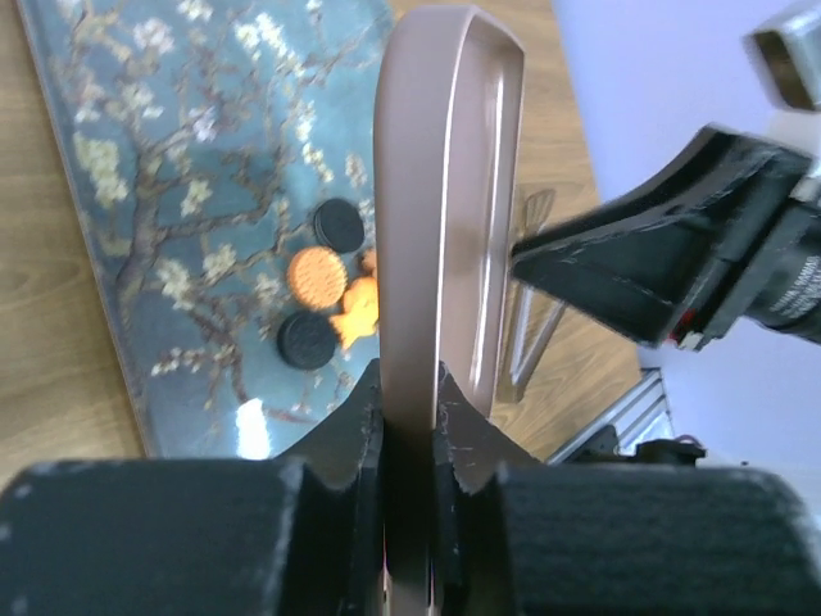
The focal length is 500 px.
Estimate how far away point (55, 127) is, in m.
0.289
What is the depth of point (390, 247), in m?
0.086
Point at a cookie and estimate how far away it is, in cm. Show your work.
Location: (317, 275)
Edge pixels: (317, 247), (317, 309)
Apparent span = 309 - 247 = 62 px
Actual span ≈ 4.9 cm
Depth = focal length * actual span / apparent span = 500 * 4.9 / 62 = 39.5 cm
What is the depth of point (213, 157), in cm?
35.6
